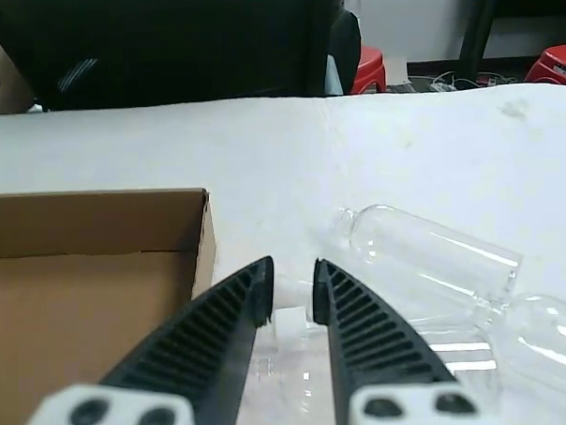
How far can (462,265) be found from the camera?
0.277m

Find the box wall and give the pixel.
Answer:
(202, 240)

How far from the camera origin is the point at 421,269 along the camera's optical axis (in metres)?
0.276

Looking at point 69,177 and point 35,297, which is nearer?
point 35,297

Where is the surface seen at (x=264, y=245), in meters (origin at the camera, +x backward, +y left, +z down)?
(-0.299, 0.013, 0.023)

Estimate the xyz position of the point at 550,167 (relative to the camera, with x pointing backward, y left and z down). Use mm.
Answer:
(-359, -230, -39)

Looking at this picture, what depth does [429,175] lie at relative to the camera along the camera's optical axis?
0.354 meters

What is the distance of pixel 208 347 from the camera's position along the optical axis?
0.098m

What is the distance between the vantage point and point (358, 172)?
36.2 centimetres

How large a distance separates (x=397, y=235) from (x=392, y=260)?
2.4 centimetres

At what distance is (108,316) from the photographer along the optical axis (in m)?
0.251

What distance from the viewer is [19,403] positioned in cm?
21.0

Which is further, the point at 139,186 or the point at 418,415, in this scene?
the point at 139,186

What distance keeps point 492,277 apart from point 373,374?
217mm

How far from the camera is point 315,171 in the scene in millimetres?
366

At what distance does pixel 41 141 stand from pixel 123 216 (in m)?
0.218

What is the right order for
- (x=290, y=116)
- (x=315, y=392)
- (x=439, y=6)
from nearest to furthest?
(x=315, y=392), (x=290, y=116), (x=439, y=6)

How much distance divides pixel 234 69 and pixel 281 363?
466 mm
